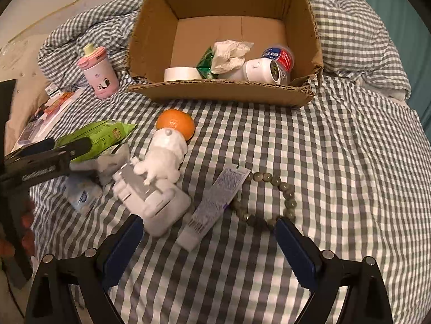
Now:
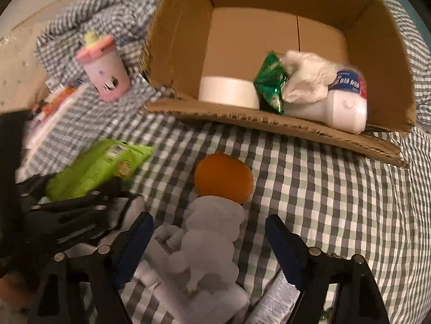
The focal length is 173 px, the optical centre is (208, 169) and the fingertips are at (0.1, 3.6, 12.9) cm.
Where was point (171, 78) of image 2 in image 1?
[144, 72]
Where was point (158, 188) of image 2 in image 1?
[136, 140]
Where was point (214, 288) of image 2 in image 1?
[164, 189]
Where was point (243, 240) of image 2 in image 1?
[188, 162]
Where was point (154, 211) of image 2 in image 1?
[132, 154]
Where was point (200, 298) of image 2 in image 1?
[153, 195]
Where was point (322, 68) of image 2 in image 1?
[229, 46]
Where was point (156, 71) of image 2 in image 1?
[134, 67]
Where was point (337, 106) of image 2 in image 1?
[248, 68]
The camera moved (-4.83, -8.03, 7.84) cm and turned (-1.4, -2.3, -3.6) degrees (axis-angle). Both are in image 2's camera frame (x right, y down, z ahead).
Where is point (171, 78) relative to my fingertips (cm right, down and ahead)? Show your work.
Same point in image 1: (144, 72)
Lens distortion: too large to triangulate
Depth ≈ 18.1 cm
Right of the camera ≈ -4.4 cm
Down from the camera ≈ -10.6 cm
From the fingertips = (right, down, depth) − fingertips = (-4.4, -10.6, 18.1) − (0.1, 3.6, 12.9) = (-4.5, -14.2, 5.2) cm
Would the fingertips close on that exact spot? no
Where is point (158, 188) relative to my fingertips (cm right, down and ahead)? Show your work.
Same point in image 1: (136, 140)
Lens distortion: small
With the camera's turn undone = (136, 140) rotated by (1.4, 2.3, 3.6) degrees = (146, 132)
Shift in y = 132 − 188 = -56 px
Pixels from centre = 132 − 169 = -37 px
Depth = (focal length × move down − pixels from centre × move ahead) / shift = (173 × (-8.03) − (-37) × 7.84) / (-56) = (-1389.19 − (-290.08)) / (-56) = -1099.11 / (-56) = 19.6 cm
Right of the camera ≈ -5.9 cm
Down from the camera ≈ 2.3 cm
From the fingertips = (right, down, depth) − fingertips = (-5.9, 2.3, 19.6) − (0.1, 3.6, 12.9) = (-6.0, -1.3, 6.7) cm
Would the fingertips close on that exact spot? no
